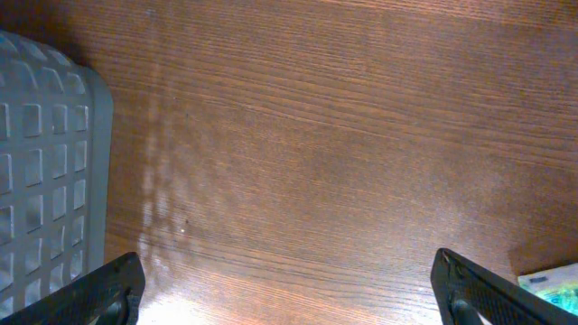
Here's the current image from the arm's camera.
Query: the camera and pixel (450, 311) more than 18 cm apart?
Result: no
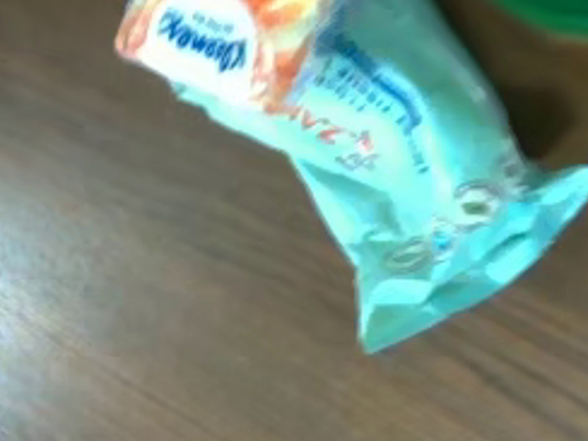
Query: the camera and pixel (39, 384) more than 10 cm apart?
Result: yes
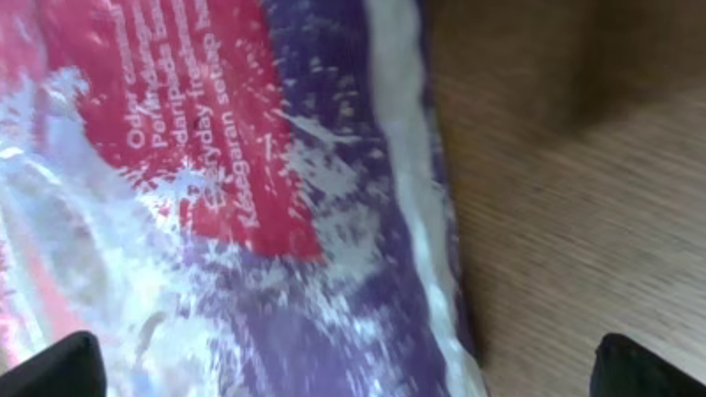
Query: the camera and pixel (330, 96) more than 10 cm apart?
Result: no
